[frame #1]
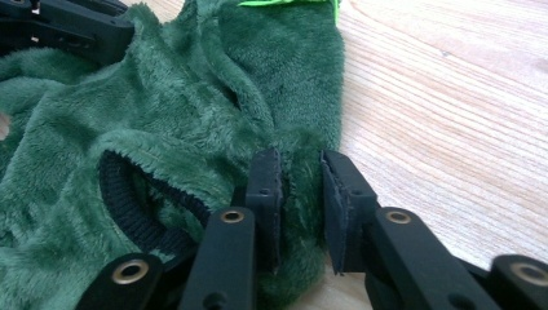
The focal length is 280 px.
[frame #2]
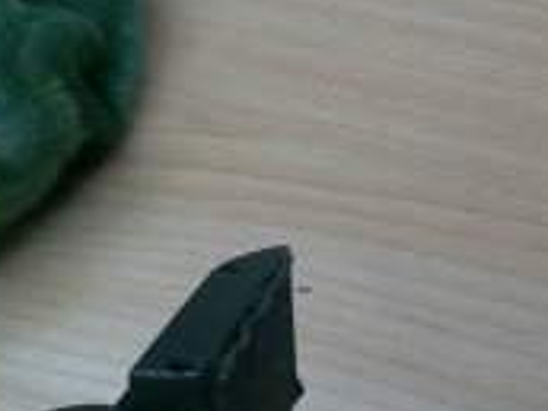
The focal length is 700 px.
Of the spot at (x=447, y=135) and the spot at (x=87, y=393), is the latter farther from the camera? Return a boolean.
False
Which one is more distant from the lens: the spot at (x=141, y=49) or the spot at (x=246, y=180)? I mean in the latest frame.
The spot at (x=141, y=49).
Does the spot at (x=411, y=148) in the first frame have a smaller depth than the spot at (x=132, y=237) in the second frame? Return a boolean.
True
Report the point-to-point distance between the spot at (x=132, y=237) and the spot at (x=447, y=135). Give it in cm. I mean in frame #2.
About 9 centimetres.
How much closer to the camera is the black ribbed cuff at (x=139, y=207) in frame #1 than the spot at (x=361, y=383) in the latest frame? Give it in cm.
7 centimetres.
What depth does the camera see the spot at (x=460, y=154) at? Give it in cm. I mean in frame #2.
About 19 centimetres.
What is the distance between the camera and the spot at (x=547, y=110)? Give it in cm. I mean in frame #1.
About 11 centimetres.
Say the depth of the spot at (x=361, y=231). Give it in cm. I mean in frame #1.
About 7 centimetres.
